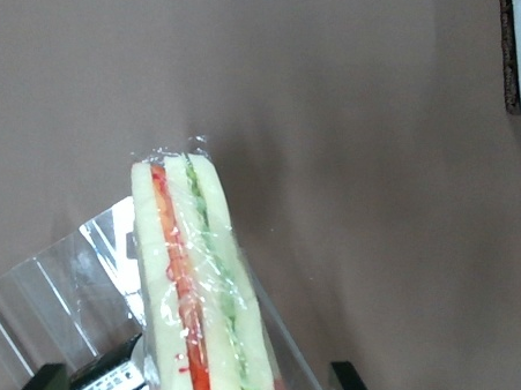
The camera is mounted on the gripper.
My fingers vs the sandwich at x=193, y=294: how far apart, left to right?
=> 0.7 cm to the left
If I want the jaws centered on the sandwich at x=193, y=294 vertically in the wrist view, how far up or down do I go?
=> 1.1 cm up
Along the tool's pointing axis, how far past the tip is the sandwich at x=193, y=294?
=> Around 4.7 cm
